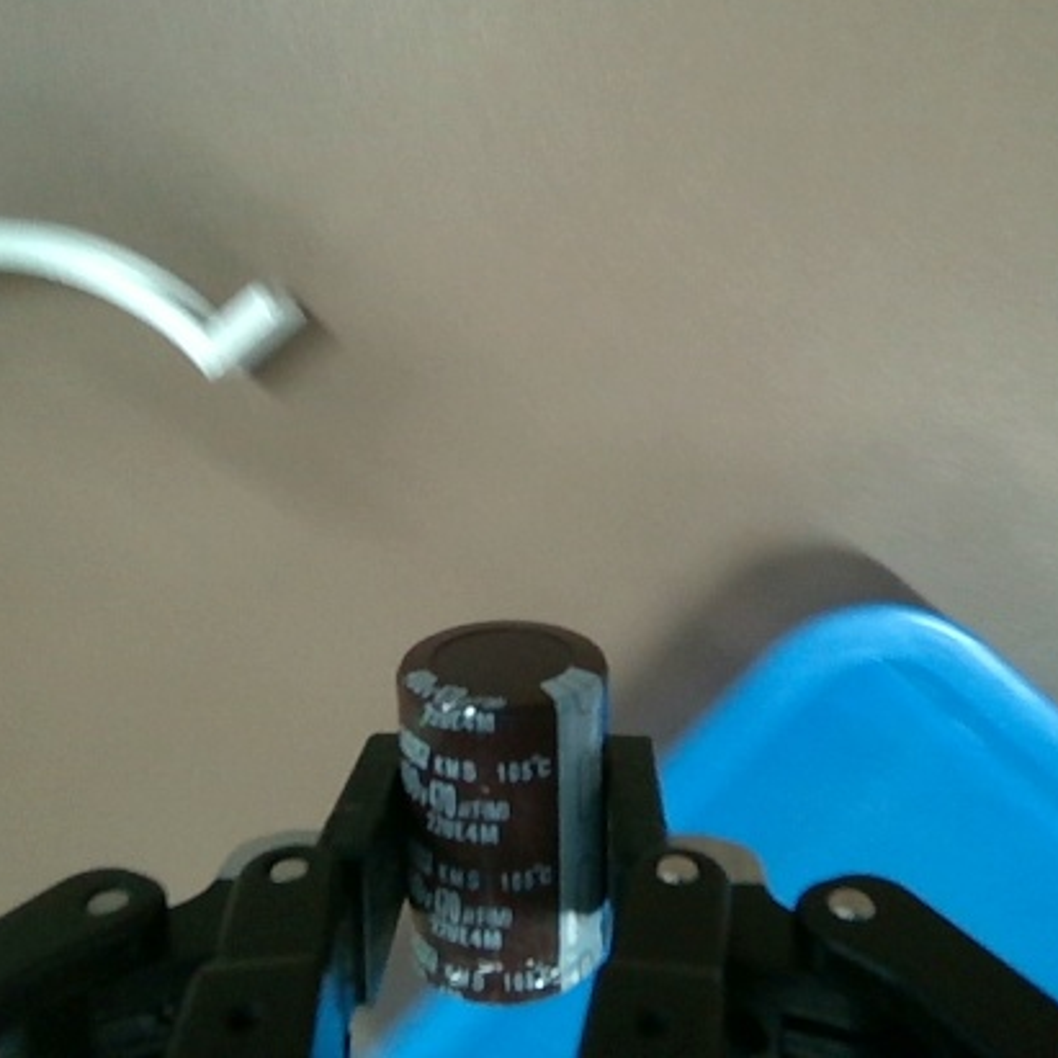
How much jaw opening does the capacitor require in centimetres?
Answer: 2.6 cm
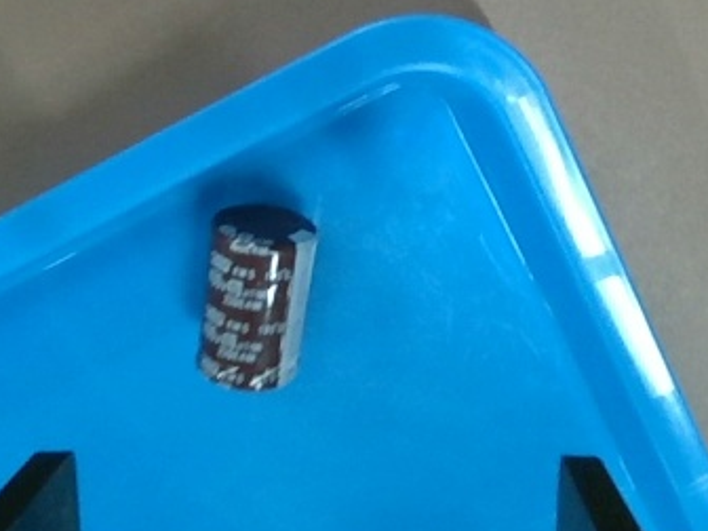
How much jaw opening does the dark capacitor require in centimetres?
Answer: 2.7 cm
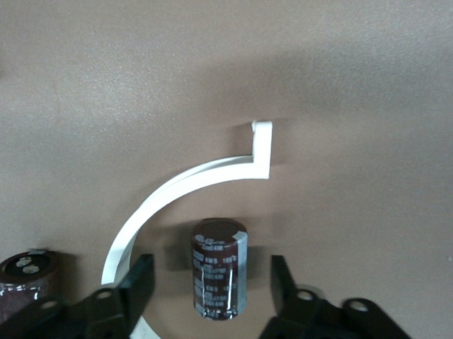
How much jaw opening does the upright brown capacitor require in centimetres?
Answer: 2.7 cm
